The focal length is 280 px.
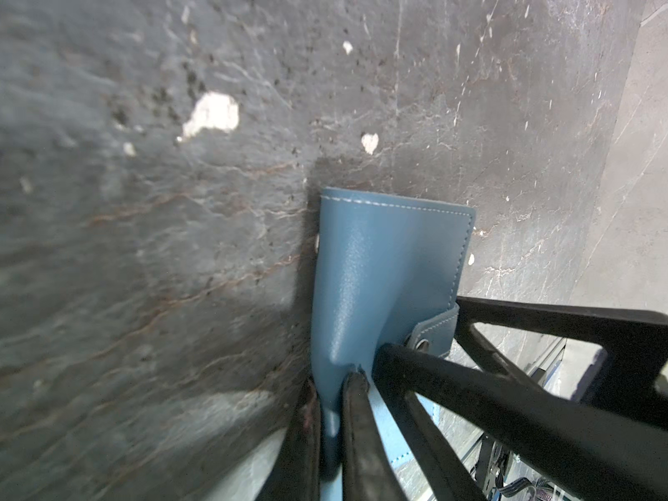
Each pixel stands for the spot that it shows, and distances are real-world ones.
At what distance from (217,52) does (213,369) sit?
72 millimetres

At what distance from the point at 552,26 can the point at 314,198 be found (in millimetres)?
222

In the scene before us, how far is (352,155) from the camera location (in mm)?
91

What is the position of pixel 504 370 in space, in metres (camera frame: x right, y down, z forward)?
(0.078, 0.050, 0.130)

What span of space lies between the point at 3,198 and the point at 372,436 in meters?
0.083

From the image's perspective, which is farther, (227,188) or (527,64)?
(527,64)

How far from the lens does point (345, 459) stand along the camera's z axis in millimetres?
66

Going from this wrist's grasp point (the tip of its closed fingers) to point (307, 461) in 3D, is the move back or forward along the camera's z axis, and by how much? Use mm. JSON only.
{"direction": "back", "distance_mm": 33}

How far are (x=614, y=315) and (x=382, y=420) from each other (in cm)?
9.6

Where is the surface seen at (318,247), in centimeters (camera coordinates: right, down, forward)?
(-0.5, -0.1, 9.0)

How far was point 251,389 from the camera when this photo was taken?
0.279 feet

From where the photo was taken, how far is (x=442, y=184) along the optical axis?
0.132 meters

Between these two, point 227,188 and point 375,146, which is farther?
point 375,146

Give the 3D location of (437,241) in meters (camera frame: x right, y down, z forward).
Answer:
(0.038, -0.003, 0.104)

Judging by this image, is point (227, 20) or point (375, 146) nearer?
point (227, 20)

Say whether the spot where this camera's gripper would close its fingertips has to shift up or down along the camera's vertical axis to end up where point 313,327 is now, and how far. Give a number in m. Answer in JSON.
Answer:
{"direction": "up", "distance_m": 0.024}

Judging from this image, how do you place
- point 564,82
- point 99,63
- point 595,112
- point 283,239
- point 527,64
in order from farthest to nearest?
1. point 595,112
2. point 564,82
3. point 527,64
4. point 283,239
5. point 99,63

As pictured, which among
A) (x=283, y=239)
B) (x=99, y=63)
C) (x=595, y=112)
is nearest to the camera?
(x=99, y=63)

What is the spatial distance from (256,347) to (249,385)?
0.036 feet

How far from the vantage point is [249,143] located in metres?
0.068

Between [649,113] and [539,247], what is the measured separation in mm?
419

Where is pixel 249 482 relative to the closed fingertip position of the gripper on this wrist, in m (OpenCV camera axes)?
(-0.026, 0.022, -0.004)

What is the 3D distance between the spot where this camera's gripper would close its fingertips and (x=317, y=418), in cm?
2.1

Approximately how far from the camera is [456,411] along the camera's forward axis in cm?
7.8

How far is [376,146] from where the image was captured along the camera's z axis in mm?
97

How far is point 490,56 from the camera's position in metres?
0.136

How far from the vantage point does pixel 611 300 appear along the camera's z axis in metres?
0.510
